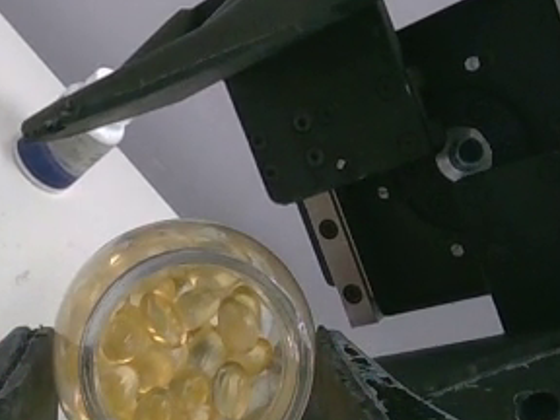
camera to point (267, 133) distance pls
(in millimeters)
It's 208 millimeters away.

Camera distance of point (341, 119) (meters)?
That's 0.196 meters.

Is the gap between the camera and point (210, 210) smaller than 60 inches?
Yes

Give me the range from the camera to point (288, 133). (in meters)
0.205 meters.

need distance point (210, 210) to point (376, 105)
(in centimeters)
Just about 51.5 centimeters.

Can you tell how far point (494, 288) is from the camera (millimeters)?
Roughly 189 millimeters.

